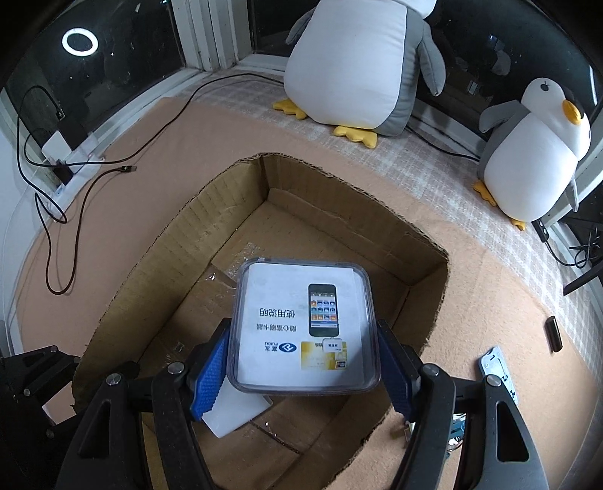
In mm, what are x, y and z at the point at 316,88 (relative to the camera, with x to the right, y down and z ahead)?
(17, -205, 220)

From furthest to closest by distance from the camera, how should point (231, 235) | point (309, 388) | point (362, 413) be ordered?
point (231, 235) > point (362, 413) > point (309, 388)

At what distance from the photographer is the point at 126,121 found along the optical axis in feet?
0.95

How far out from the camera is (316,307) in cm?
10.7

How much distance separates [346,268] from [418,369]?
2.52 inches

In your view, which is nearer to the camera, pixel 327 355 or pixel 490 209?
pixel 327 355

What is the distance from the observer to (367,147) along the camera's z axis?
258 mm

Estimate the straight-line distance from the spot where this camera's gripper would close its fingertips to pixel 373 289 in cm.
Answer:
7.9

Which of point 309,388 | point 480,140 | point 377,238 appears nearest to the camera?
point 309,388

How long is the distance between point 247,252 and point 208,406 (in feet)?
0.45

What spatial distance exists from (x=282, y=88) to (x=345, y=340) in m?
0.40

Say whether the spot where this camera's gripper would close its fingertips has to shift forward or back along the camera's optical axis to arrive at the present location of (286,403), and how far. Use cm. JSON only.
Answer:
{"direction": "forward", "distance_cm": 2.0}

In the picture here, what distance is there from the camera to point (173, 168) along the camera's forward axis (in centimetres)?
24.1

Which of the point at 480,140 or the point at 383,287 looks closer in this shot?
the point at 383,287

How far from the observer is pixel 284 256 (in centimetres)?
19.1

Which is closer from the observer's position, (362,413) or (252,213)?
(362,413)

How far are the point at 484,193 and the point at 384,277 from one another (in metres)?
0.21

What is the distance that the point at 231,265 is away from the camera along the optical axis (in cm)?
18.7

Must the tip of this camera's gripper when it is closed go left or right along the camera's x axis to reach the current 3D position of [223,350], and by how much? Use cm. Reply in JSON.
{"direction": "left", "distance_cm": 3.5}

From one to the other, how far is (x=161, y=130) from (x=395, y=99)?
0.34 metres

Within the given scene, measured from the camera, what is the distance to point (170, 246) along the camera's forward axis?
5.70 inches

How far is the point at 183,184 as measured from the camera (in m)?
0.23

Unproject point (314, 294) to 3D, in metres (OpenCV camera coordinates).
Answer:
(0.006, 0.016, 0.110)

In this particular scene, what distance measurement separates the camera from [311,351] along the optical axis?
95 millimetres

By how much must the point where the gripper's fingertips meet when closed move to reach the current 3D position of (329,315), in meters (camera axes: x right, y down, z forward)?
(0.011, -0.012, -0.024)

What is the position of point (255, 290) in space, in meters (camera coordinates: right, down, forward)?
(-0.022, 0.014, 0.109)

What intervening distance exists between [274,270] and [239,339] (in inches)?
1.51
